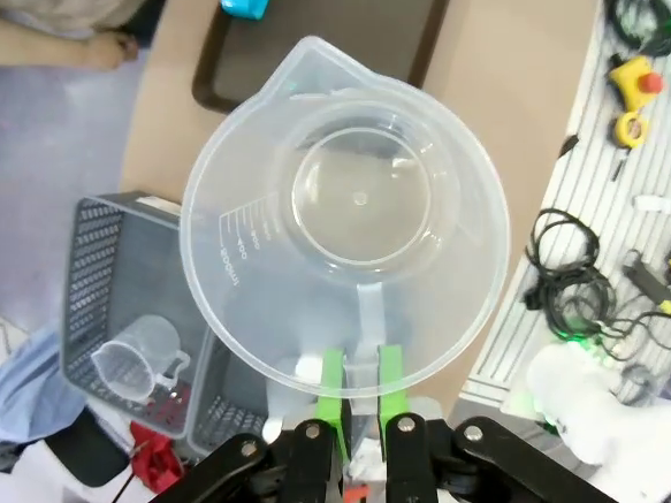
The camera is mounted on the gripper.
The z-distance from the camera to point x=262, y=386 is 63.4 centimetres.
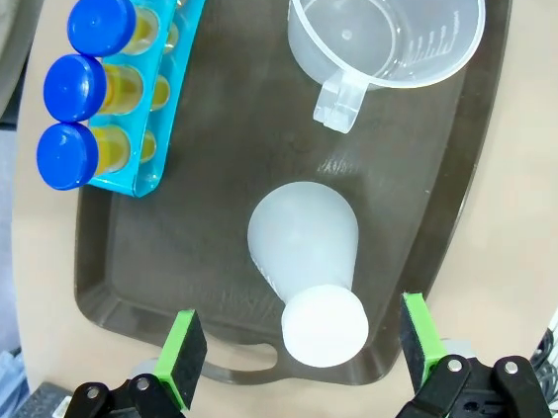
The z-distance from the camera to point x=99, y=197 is 26.2 centimetres.
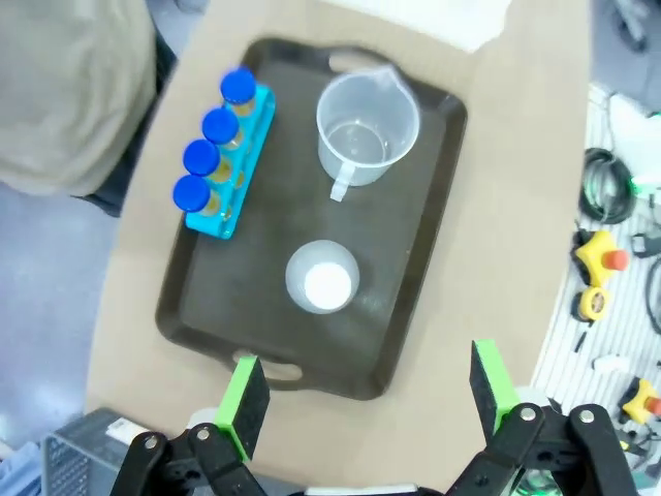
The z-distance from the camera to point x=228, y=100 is 32.5 centimetres.
